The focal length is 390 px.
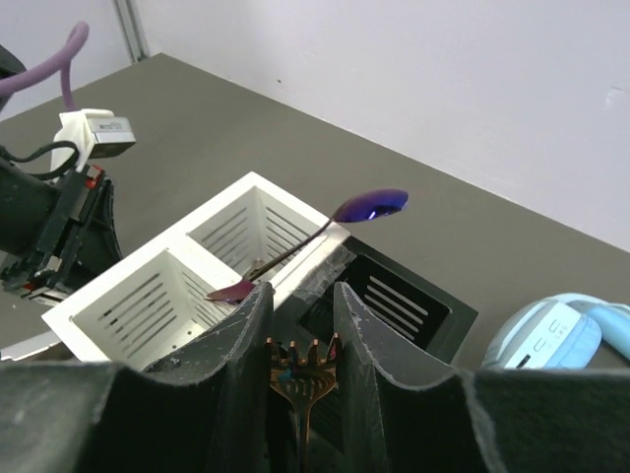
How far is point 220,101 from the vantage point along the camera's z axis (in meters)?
0.65

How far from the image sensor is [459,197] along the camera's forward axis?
52.9cm

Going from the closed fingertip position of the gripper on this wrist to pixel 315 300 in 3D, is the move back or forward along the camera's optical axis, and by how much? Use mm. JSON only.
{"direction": "forward", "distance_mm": 112}

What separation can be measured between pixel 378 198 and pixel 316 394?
0.18 m

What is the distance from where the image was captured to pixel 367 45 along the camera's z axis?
1.690ft

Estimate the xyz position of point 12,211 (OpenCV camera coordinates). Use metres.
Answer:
(-0.207, -0.019, 0.260)

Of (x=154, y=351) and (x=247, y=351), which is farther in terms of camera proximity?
(x=154, y=351)

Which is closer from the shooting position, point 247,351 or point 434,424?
point 434,424

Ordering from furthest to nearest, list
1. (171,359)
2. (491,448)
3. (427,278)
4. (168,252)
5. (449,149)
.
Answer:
(449,149) → (427,278) → (168,252) → (171,359) → (491,448)

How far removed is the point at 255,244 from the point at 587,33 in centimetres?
39.0

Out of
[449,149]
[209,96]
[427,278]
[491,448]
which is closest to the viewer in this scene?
[491,448]

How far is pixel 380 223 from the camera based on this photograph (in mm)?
487

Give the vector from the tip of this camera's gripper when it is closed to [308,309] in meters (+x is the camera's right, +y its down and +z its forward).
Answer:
(0.000, 0.026, 0.106)

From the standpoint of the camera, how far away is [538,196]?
0.51 metres

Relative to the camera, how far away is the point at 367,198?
0.29m

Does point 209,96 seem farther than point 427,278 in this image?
Yes

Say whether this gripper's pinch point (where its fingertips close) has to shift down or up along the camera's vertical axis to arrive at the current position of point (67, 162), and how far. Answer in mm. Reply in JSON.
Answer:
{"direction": "up", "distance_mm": 81}

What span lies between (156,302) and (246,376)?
0.25m

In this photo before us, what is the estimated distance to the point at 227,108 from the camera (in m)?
0.64

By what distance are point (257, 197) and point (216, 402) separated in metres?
0.29

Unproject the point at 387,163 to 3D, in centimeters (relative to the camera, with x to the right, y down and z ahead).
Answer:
(10.7, -11.3, 56.8)

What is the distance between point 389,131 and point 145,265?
16.59 inches

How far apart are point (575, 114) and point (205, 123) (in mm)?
499

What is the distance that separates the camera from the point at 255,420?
101 mm

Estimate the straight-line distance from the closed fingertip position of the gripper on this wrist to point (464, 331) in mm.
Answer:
149

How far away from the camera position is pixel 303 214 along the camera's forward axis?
31.2 cm

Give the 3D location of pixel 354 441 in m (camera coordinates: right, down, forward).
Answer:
(0.010, 0.051, 0.097)
